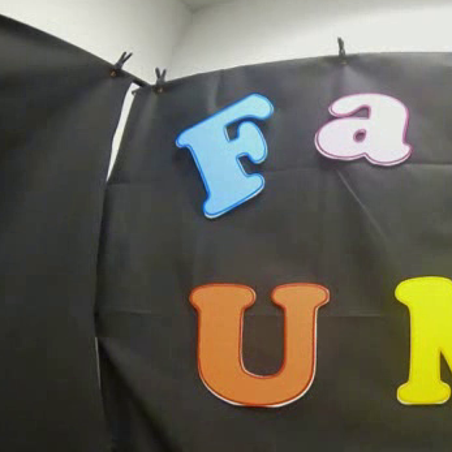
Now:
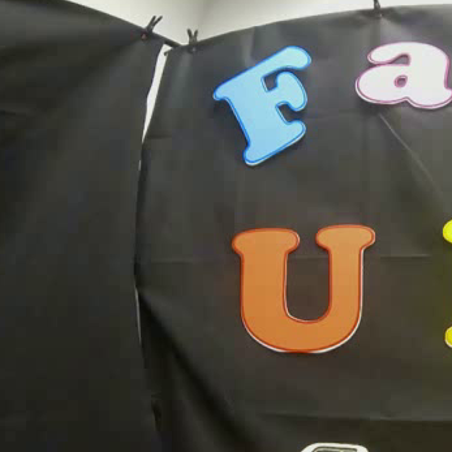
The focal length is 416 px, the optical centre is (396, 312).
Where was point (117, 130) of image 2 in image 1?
[82, 173]
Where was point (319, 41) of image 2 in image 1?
[283, 88]
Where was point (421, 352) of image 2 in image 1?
[373, 408]
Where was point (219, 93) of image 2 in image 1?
[182, 139]
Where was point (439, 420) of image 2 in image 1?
out of view
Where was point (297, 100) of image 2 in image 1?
[258, 152]
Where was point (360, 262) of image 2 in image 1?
[314, 321]
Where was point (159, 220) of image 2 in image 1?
[120, 268]
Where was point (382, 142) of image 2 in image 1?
[338, 199]
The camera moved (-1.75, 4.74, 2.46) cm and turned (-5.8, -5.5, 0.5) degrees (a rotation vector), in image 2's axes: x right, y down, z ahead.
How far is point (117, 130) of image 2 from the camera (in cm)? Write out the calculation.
Same point in image 1: (82, 173)
Lens distortion: too large to triangulate
Depth by eye ≈ 76.7 cm
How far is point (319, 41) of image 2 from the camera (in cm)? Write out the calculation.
Same point in image 1: (283, 88)
Lens distortion: too large to triangulate
Depth by eye ≈ 88.9 cm
